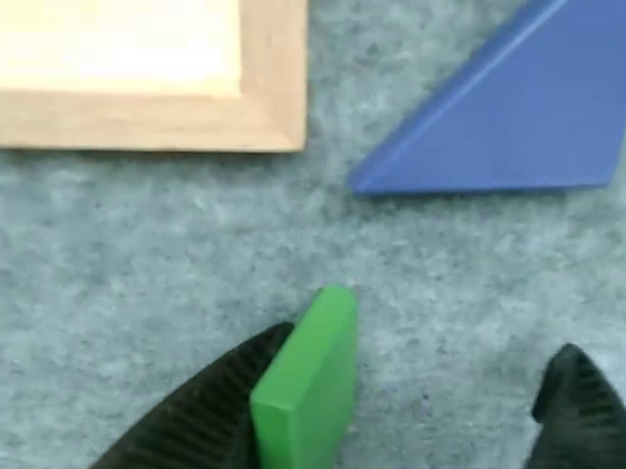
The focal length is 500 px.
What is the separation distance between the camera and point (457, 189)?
0.289ft

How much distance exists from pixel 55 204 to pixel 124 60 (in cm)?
3.2

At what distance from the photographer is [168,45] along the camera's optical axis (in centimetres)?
8.2

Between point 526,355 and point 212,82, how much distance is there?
0.306 feet

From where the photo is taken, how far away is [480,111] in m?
0.081

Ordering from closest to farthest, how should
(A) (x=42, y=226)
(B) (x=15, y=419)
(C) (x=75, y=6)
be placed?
(C) (x=75, y=6)
(A) (x=42, y=226)
(B) (x=15, y=419)

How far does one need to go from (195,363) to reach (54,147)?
0.057 meters

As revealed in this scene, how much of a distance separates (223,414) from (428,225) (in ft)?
0.176

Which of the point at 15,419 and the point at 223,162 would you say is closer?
the point at 223,162

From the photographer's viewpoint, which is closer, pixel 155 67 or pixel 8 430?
pixel 155 67

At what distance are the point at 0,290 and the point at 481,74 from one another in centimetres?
10.1

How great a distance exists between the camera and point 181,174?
0.095 metres

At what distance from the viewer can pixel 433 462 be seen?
136 mm

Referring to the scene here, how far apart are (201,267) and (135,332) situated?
2.3 centimetres

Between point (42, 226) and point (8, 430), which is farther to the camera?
point (8, 430)

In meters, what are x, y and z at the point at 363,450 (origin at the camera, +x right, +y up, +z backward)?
(0.014, -0.058, -0.133)

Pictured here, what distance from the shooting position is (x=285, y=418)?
0.277 ft

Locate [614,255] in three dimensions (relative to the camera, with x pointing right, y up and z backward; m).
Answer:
(0.064, -0.005, -0.106)

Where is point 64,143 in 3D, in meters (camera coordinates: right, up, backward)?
(-0.041, 0.015, -0.083)

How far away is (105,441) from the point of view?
0.128m

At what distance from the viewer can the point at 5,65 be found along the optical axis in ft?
0.268

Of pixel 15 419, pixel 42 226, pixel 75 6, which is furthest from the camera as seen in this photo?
pixel 15 419

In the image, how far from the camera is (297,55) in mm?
79
